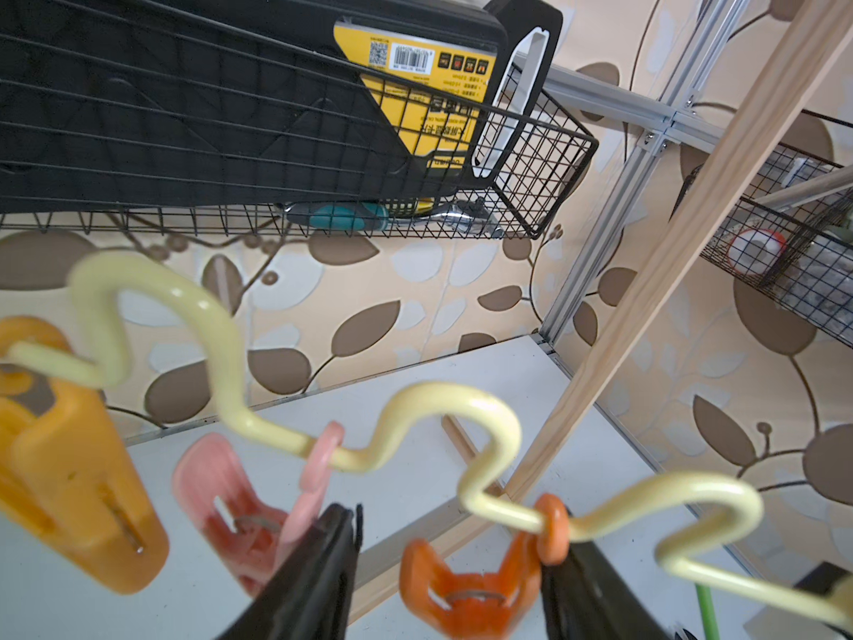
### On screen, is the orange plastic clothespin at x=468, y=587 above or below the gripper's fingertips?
In the picture, the orange plastic clothespin at x=468, y=587 is below the gripper's fingertips.

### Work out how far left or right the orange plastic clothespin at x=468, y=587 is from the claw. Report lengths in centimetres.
Looks like 0.6 cm to the right.

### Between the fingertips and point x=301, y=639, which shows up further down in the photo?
In the photo, point x=301, y=639 appears further down.

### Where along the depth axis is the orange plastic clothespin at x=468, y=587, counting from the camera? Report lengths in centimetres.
Looks like 9.9 cm.

